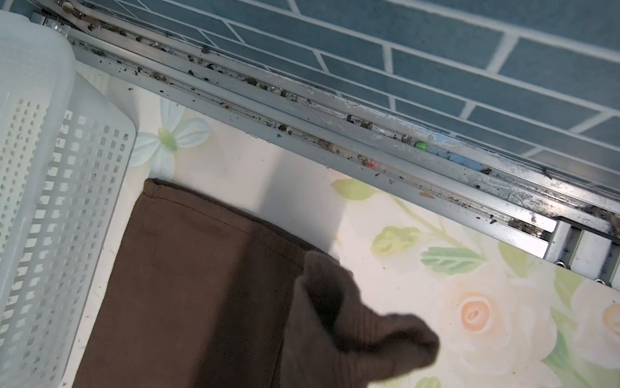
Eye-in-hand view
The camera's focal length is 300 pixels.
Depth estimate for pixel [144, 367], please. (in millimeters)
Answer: 307 millimeters
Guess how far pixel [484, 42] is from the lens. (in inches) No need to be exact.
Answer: 6 inches
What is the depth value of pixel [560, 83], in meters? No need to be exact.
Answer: 0.15 meters
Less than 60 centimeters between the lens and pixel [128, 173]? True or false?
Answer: true
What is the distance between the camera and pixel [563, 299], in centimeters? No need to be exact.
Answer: 22 centimeters
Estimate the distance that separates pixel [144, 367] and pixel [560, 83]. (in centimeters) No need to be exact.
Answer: 39 centimeters
